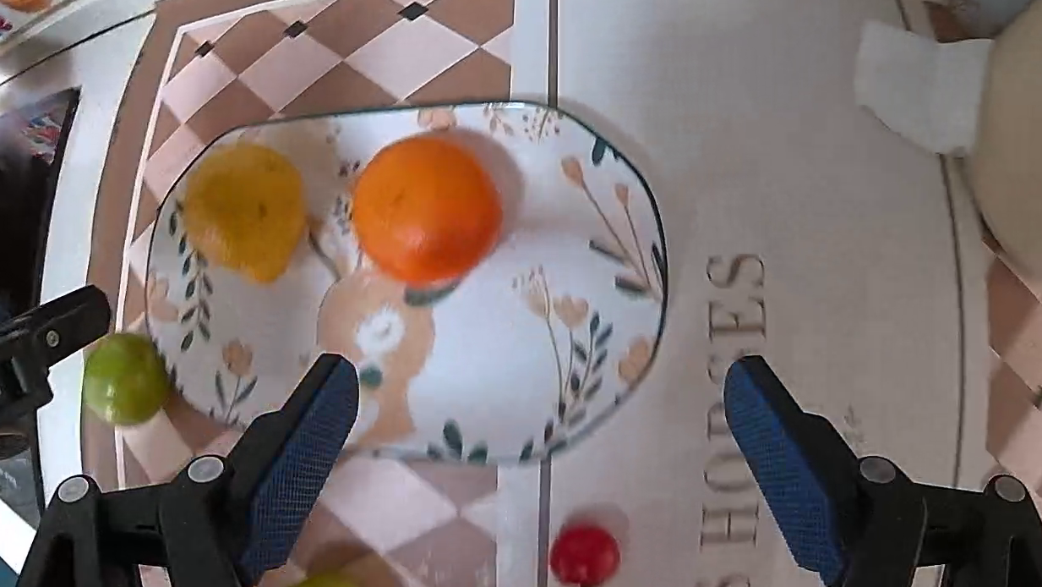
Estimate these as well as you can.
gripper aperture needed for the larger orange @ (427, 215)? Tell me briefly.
Best guess: 6.0 centimetres.
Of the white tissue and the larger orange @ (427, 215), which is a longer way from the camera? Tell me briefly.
Probably the white tissue.
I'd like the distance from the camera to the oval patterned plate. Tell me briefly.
Around 22.6 centimetres.
